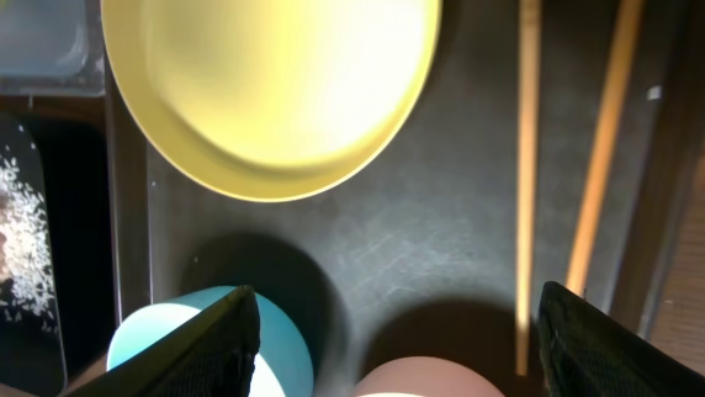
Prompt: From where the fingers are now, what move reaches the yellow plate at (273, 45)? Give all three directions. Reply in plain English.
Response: Move 0.063 meters to the left, 0.045 meters up and 0.147 meters forward.

